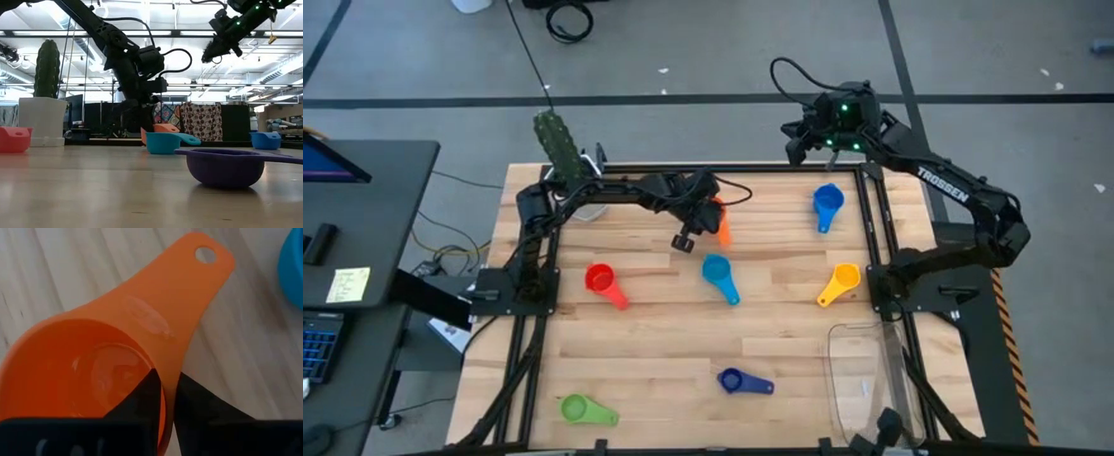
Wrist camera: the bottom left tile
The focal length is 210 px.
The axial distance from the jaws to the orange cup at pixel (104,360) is 2.1 centimeters.
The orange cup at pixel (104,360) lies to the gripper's left.
